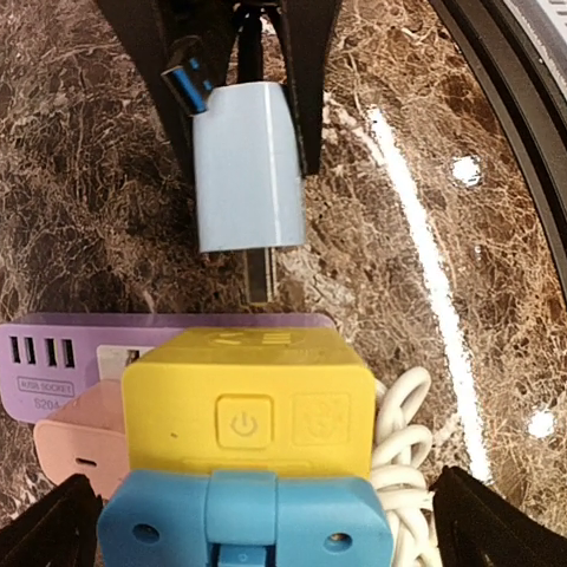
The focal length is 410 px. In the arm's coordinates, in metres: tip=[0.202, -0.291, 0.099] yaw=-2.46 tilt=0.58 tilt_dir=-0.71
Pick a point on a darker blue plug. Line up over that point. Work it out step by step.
Darker blue plug: at (242, 520)
Spot straight below the gripper: (268, 500)
Gap right in the picture ≈ -0.003 m
Gap up in the picture ≈ 0.004 m
Picture right, in the arm's axes = (cos(yaw), sin(yaw)) = (cos(-2.46), sin(-2.46)) = (-0.777, -0.630)
Picture up, in the arm's axes = (-sin(yaw), cos(yaw)) = (0.630, -0.777)
Move = gap right × picture right + gap up × picture up = -0.003 × (-0.777, -0.630) + 0.004 × (0.630, -0.777) = (0.005, -0.001) m
Goal = tip + move = (0.202, -0.291) + (0.005, -0.001) = (0.207, -0.292) m
Length of the move = √(0.005² + (-0.001)²) = 0.005 m
Already lined up (within 0.02 m)? 0.005 < 0.02, so yes
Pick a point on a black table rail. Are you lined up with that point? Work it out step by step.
Black table rail: at (552, 236)
Spot straight below the gripper: (268, 500)
Gap right in the picture ≈ 0.141 m
Gap up in the picture ≈ 0.089 m
Picture right, in the arm's axes = (cos(yaw), sin(yaw)) = (cos(-2.46), sin(-2.46)) = (-0.777, -0.630)
Picture up, in the arm's axes = (-sin(yaw), cos(yaw)) = (0.630, -0.777)
Move = gap right × picture right + gap up × picture up = 0.141 × (-0.777, -0.630) + 0.089 × (0.630, -0.777) = (-0.053, -0.158) m
Goal = tip + move = (0.202, -0.291) + (-0.053, -0.158) = (0.149, -0.449) m
Length of the move = √((-0.053)² + (-0.158)²) = 0.167 m
Lined up (within 0.02 m)? 0.167 ≥ 0.02, so no
